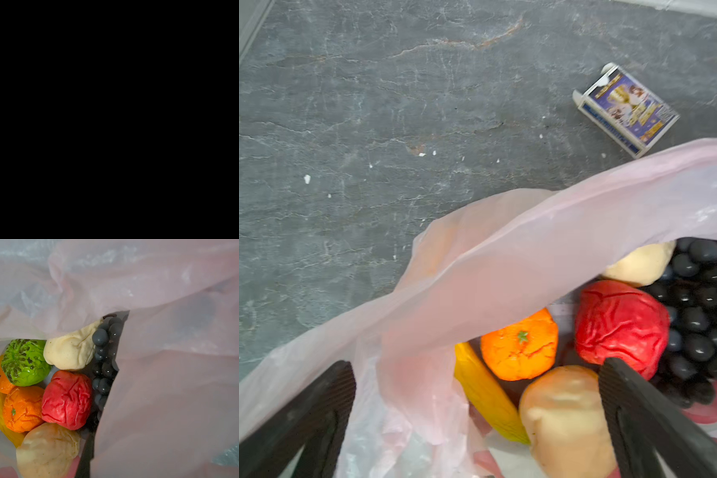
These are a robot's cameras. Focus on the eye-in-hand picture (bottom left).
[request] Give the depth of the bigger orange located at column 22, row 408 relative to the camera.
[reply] Depth: 0.181 m.
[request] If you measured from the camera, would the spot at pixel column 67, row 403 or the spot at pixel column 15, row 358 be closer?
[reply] The nearer one is the spot at pixel column 67, row 403.
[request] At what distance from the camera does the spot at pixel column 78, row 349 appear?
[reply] 0.163 m from the camera.
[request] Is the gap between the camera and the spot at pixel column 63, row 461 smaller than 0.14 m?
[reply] nope
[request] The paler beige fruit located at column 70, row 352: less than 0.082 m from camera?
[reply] nope
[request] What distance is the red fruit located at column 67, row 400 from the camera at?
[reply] It's 0.152 m away.
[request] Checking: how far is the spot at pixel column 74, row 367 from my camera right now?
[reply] About 0.171 m.
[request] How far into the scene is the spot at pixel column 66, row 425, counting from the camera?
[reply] The camera is 0.162 m from the spot at pixel column 66, row 425.
